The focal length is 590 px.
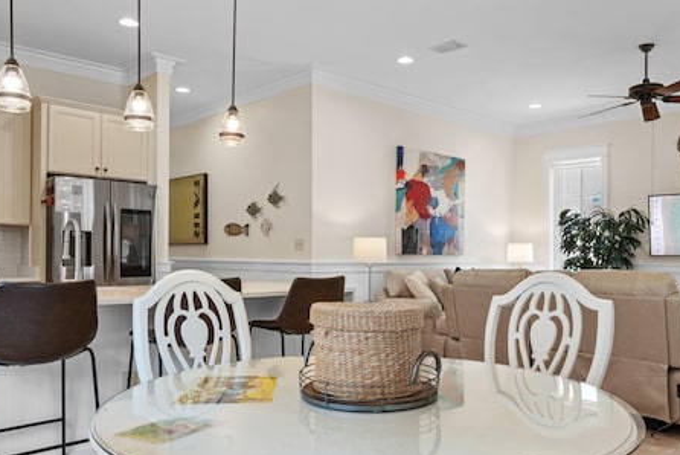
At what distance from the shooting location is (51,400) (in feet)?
9.26

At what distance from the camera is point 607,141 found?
7.07 meters

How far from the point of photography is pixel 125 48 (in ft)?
16.7

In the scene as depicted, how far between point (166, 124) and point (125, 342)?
108 inches

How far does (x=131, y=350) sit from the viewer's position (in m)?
3.03

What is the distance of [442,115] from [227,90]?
244cm

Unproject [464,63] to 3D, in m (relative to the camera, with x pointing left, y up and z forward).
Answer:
(-1.14, 1.49, 5.44)

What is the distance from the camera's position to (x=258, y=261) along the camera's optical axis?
6.07m

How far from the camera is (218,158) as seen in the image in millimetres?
6800

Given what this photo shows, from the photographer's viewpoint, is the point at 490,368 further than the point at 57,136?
No

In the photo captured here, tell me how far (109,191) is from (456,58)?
321cm

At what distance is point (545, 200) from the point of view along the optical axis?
24.8 feet

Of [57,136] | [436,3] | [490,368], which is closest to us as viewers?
[490,368]

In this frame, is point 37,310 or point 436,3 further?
point 436,3

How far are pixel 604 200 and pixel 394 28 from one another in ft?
12.7

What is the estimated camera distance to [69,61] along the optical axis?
5396 mm

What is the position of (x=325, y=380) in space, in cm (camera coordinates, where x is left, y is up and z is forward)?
(3, -35, 133)

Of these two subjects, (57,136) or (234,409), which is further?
(57,136)

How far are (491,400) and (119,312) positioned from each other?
2235 millimetres

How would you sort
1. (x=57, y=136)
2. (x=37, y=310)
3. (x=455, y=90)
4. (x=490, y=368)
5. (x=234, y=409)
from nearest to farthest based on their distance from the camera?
(x=234, y=409), (x=490, y=368), (x=37, y=310), (x=57, y=136), (x=455, y=90)

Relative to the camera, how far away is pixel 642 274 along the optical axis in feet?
11.3

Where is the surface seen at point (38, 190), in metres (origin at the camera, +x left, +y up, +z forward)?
(2.43, 0.30, 4.97)

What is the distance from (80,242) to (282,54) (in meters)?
2.31
